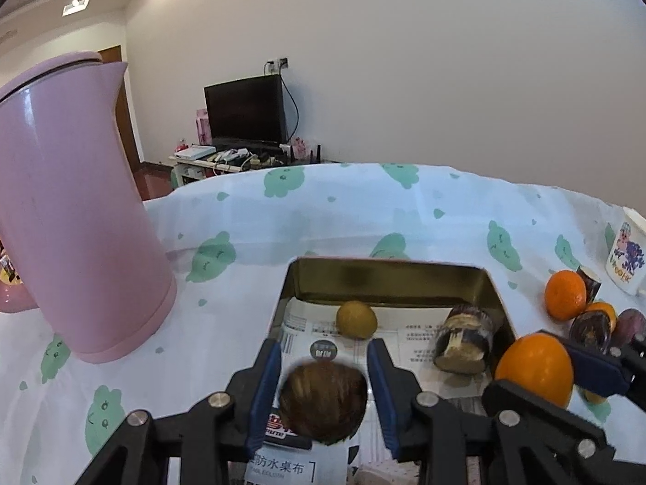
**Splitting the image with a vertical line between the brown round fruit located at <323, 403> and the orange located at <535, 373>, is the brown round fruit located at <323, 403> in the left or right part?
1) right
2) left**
2)

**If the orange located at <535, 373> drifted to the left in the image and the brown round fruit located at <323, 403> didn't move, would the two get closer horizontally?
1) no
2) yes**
2)

